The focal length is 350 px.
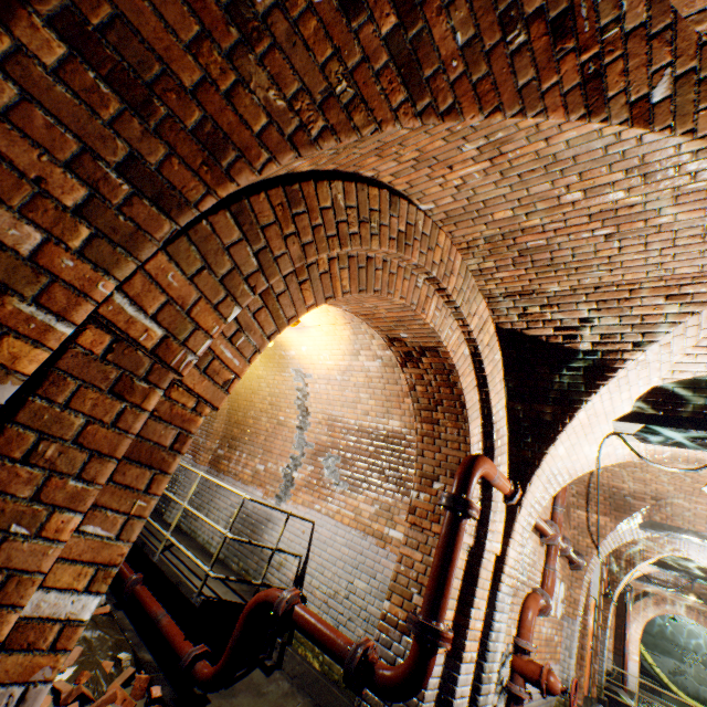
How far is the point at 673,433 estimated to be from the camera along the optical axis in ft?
12.5

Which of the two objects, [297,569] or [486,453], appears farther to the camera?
[297,569]

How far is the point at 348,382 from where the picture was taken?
5824 millimetres

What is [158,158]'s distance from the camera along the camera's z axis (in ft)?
3.87

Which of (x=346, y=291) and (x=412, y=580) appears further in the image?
(x=412, y=580)

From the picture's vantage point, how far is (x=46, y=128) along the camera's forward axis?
992 millimetres

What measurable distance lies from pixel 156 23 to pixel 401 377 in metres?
4.40

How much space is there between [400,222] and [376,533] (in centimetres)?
425

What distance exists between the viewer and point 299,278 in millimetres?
2031

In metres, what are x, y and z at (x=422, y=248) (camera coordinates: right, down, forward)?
(0.54, -0.83, 2.77)

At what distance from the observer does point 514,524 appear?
4.04 m

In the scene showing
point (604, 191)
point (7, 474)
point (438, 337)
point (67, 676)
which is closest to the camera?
point (7, 474)

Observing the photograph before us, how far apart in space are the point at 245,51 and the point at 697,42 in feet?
6.53

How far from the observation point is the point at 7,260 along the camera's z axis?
0.96 meters

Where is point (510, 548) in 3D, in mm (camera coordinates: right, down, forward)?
(1781, 2206, 4000)

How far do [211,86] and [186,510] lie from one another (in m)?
8.53

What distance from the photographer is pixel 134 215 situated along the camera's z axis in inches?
45.6

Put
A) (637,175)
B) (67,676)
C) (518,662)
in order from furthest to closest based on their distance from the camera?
(518,662) → (67,676) → (637,175)

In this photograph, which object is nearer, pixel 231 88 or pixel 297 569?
pixel 231 88

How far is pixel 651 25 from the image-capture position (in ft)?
5.10

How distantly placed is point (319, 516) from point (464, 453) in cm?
294

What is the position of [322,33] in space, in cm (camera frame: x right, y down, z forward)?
(-12, -120, 133)

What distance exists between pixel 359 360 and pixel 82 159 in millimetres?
4560
